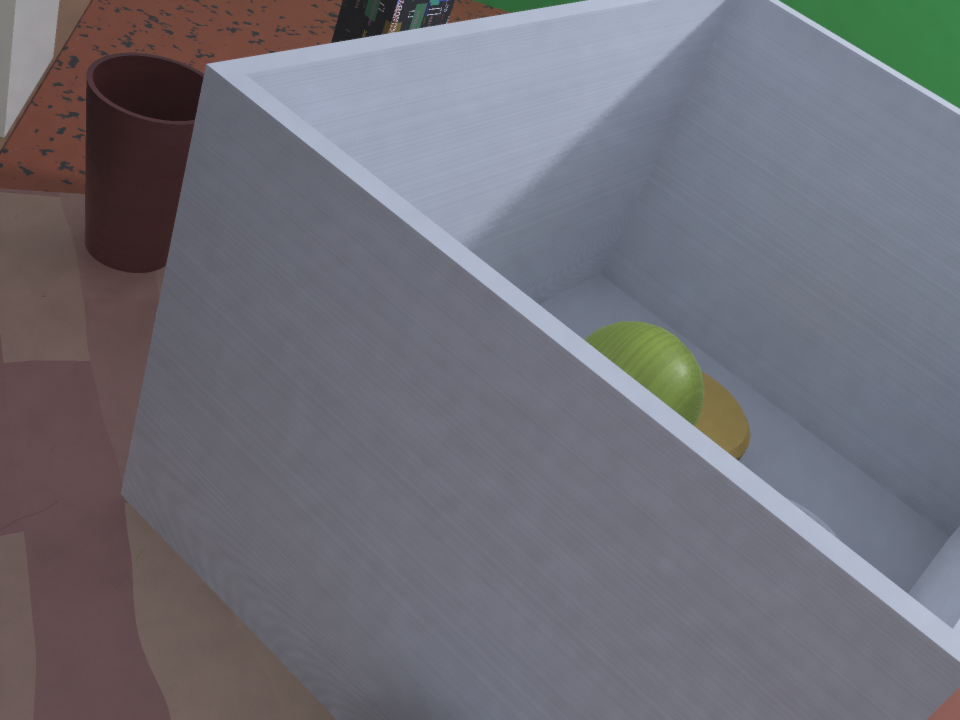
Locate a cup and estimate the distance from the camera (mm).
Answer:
[136,156], 586 mm

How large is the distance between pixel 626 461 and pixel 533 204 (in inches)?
13.00

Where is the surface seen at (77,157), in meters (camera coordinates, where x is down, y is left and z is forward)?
(-0.125, 0.248, 0.708)

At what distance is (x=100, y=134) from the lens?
58.5 centimetres

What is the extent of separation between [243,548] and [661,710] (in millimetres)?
196

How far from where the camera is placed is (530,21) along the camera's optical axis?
518 mm

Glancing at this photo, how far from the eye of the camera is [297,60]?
16.35 inches

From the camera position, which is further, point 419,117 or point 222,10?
point 222,10

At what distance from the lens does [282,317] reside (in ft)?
1.345

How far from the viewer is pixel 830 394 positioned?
0.720 meters

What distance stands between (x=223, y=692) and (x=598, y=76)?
357 mm

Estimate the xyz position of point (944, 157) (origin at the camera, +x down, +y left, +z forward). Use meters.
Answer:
(-0.111, -0.255, 0.631)

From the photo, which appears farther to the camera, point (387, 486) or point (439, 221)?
point (439, 221)

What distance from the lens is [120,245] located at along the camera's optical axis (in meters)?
0.627

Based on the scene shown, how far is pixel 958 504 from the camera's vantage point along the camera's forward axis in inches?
27.19

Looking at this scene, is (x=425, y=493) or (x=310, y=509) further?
(x=310, y=509)

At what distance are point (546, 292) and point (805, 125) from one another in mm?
188

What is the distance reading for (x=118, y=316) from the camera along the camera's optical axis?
24.07 inches
